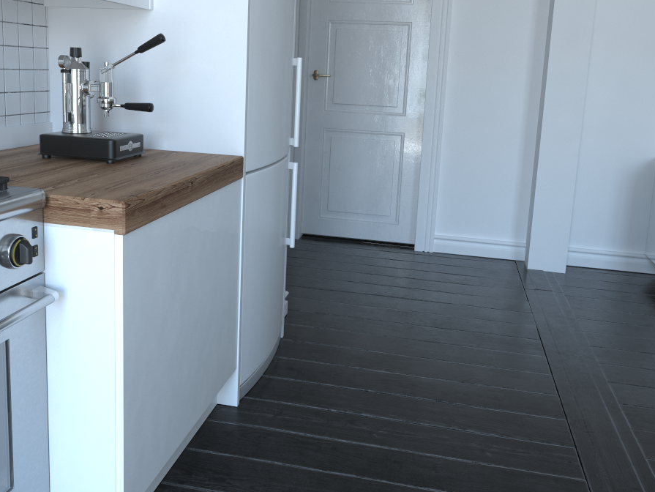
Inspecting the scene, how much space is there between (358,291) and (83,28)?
1.99 m

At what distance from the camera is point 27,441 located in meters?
1.43

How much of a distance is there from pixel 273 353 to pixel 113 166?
46.9 inches

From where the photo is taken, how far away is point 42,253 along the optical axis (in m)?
1.39

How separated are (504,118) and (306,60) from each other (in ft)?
4.39

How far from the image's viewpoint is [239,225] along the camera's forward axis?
6.97 feet

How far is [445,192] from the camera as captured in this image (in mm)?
4225

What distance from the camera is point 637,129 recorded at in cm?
390

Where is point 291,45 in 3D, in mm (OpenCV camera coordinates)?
(-142, -790, 2478)

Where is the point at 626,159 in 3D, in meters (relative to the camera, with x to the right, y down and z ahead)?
(1.84, -0.53, 3.96)

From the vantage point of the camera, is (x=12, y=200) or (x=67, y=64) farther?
(x=67, y=64)

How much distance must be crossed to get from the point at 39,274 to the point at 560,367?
2.11 m

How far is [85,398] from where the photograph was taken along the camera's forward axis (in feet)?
4.80

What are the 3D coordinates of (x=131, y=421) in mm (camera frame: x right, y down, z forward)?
(-443, 393, 1503)

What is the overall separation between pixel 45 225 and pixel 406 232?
3229 mm

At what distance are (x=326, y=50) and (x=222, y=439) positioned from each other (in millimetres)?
2837

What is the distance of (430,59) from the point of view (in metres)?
3.99

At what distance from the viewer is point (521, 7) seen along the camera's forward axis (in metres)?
3.84

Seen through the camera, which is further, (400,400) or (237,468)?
(400,400)

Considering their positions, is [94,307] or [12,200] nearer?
[12,200]

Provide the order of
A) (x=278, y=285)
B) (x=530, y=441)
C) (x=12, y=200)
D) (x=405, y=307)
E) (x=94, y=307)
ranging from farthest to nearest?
(x=405, y=307) > (x=278, y=285) > (x=530, y=441) > (x=94, y=307) > (x=12, y=200)

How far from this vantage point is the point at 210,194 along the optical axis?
183 cm

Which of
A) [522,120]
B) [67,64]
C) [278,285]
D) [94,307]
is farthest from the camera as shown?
[522,120]
